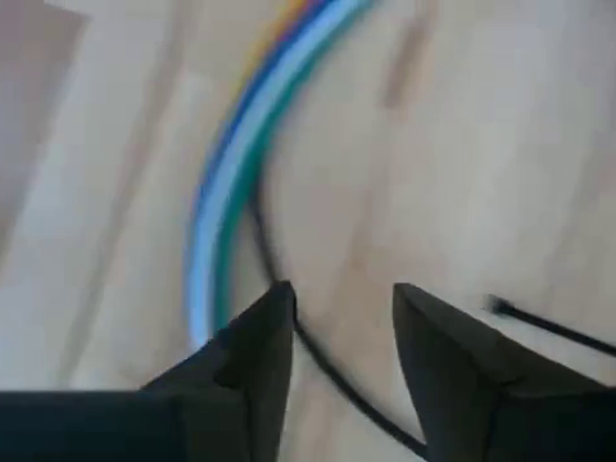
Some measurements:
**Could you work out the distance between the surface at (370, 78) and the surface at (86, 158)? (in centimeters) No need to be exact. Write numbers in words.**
twelve centimetres

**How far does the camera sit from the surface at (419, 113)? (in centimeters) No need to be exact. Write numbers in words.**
sixteen centimetres

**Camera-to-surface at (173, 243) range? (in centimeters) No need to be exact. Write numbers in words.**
seventeen centimetres

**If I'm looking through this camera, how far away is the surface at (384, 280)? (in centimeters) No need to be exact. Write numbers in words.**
sixteen centimetres

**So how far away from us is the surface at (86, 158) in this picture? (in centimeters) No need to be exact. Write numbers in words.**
seventeen centimetres

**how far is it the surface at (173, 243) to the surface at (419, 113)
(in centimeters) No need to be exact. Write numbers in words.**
eleven centimetres

